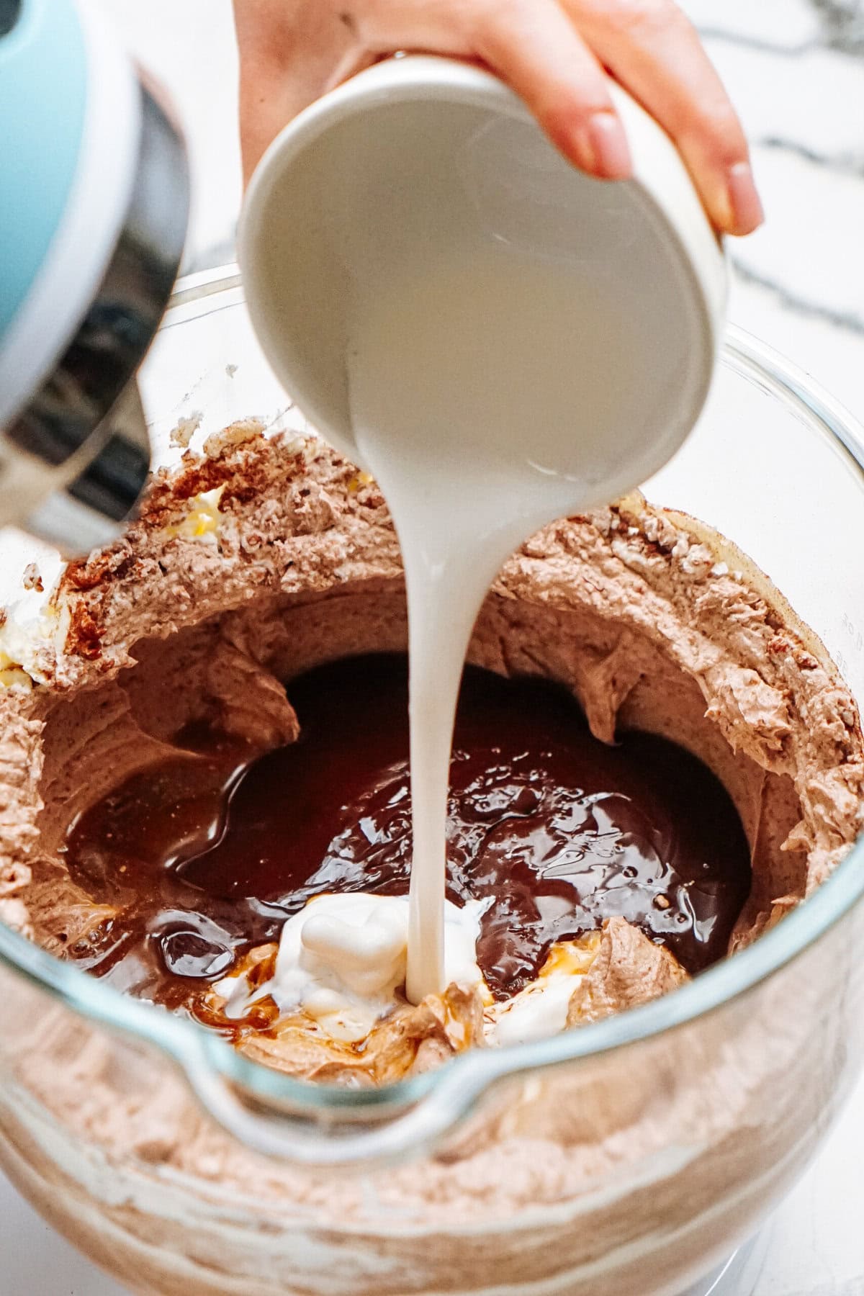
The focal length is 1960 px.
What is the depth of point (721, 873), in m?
0.49
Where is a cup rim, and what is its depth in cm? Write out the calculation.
Location: (486, 88)
Endpoints: (245, 197), (708, 220)
Span in pixels = sqrt((708 - 245)^2 + (220 - 197)^2) = 464 px
Physical span ≈ 8.5 cm
Distance = focal length * physical span / span in pixels = 1960 * 8.5 / 464 = 35.9 cm
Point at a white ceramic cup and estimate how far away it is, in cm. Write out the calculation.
Location: (495, 192)
Endpoints: (250, 184), (724, 301)
Span in pixels = sqrt((724 - 250)^2 + (301 - 184)^2) = 488 px
Physical span ≈ 9.6 cm
Distance = focal length * physical span / span in pixels = 1960 * 9.6 / 488 = 38.6 cm
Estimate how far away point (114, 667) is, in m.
0.50
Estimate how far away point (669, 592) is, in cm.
50.8
